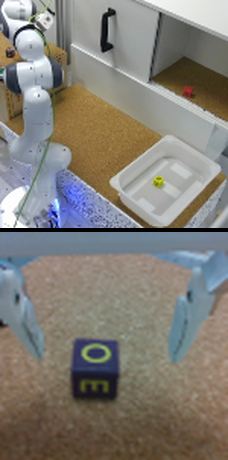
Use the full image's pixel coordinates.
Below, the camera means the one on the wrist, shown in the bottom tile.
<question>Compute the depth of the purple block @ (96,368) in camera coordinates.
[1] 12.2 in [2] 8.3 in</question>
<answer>[2]</answer>
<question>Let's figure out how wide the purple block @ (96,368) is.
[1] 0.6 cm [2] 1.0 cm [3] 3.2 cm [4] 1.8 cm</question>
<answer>[3]</answer>
